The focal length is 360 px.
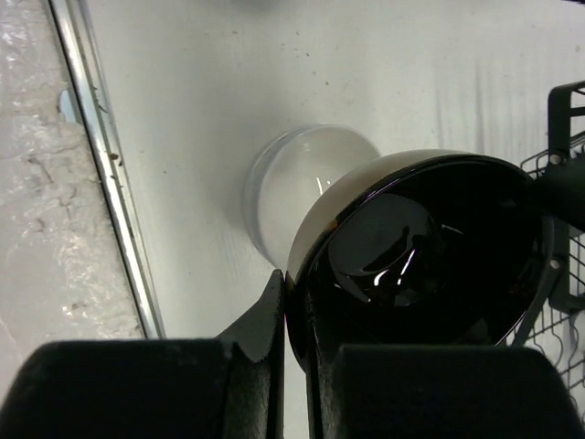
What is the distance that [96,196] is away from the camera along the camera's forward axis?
27.7cm

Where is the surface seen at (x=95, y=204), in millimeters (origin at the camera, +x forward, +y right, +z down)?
(278, -159, -16)

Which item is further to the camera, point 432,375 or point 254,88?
point 254,88

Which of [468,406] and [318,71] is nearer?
[468,406]

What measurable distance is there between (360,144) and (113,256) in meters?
0.217

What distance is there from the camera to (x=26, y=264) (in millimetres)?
269

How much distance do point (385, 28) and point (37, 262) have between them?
0.361 m

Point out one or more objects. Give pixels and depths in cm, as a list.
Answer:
- dark bowl (420, 247): 17.7 cm

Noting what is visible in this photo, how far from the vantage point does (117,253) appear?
291 mm

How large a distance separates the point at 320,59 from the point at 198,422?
1.110 ft

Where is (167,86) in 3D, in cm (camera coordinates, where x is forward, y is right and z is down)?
(28.4, -10.5, -11.0)

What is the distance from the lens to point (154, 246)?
0.304 metres

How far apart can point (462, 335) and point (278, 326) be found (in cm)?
11.5

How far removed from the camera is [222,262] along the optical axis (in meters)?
0.328

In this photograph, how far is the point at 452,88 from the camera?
0.380 meters

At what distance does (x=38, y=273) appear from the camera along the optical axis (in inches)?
10.74

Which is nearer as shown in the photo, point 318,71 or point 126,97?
point 126,97

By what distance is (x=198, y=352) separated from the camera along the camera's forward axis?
0.034m
